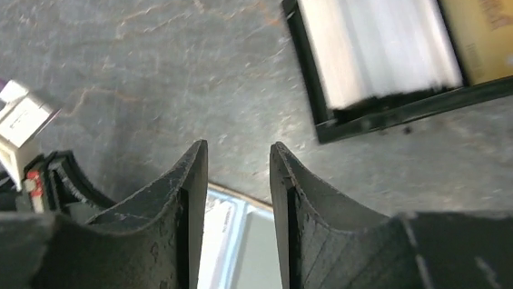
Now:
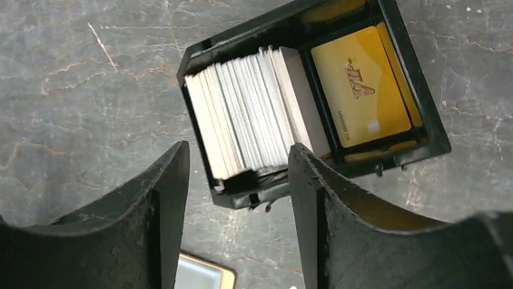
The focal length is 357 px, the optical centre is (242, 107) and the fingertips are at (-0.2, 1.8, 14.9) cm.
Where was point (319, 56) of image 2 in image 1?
out of view
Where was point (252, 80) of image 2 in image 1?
out of view
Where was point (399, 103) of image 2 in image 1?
out of view
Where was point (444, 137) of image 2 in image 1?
out of view
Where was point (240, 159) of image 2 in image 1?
[362, 85]
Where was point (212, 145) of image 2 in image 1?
[329, 72]
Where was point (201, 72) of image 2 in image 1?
out of view
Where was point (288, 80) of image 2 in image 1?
out of view
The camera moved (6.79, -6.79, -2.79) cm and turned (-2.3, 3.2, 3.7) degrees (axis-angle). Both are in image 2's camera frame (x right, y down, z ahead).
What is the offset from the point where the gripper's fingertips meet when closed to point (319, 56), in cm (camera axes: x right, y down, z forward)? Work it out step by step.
Same point in image 1: out of view, so can't triangulate
Depth ≈ 29.5 cm
Right of the camera = (x - centre x) × depth / focal length = (319 - 242) × 29.5 / 357 = 6.4 cm
Down from the camera = (y - centre y) × depth / focal length = (56 - 107) × 29.5 / 357 = -4.2 cm
Offset = (right, down, depth) - fingertips = (6.4, -4.2, 29.5) - (-0.2, 1.8, 14.9) = (6.6, -6.0, 14.6) cm
If I closed now, would that point be between the fingertips? no
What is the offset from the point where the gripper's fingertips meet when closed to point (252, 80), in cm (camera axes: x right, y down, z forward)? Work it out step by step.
Same point in image 1: out of view, so can't triangulate
Depth ≈ 26.5 cm
Right of the camera = (x - centre x) × depth / focal length = (252 - 242) × 26.5 / 357 = 0.7 cm
Down from the camera = (y - centre y) × depth / focal length = (80 - 107) × 26.5 / 357 = -2.0 cm
Offset = (right, down, depth) - fingertips = (0.7, -2.0, 26.5) - (-0.2, 1.8, 14.9) = (0.9, -3.8, 11.6) cm
If I closed now, would that point be between the fingertips? no
